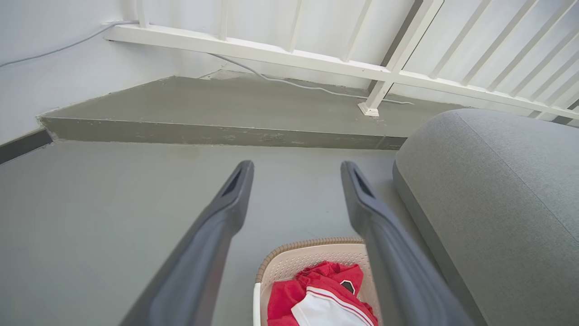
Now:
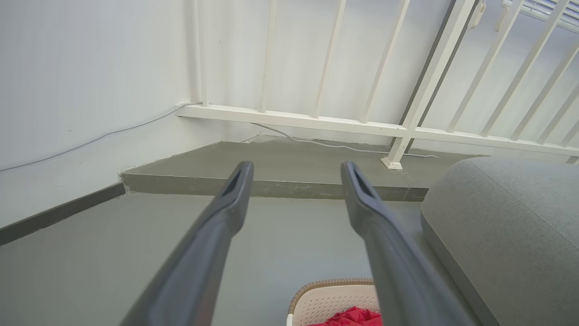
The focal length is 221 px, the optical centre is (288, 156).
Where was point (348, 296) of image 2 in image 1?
[320, 253]
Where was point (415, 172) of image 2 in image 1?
[391, 120]
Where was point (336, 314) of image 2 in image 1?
[306, 268]
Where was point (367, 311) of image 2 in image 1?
[337, 264]
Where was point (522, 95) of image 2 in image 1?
[510, 43]
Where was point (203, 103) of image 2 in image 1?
[141, 23]
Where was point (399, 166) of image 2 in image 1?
[375, 113]
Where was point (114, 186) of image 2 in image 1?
[34, 133]
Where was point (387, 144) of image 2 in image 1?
[365, 87]
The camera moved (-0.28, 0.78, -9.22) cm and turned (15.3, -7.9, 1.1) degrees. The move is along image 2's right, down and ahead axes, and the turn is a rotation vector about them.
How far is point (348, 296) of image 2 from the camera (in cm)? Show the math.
Same point in image 1: (320, 253)
Lens distortion: small
With the camera's turn undone = (320, 253) rotated by (-15.3, 7.9, -1.1) degrees = (364, 339)
Parallax in y = 339 - 296 = 43 px
Pixels from centre = 339 - 156 = 183 px
Depth = (focal length * move down - pixels from centre * move ahead) / parallax = (221 * 0.78 - 183 * (-9.22)) / 43 = (172.38 - (-1687.26)) / 43 = 1859.64 / 43 = 43.2 cm
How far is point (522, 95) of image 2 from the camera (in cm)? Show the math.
Same point in image 1: (510, 43)
Lens distortion: too large to triangulate
Depth ≈ 87.4 cm
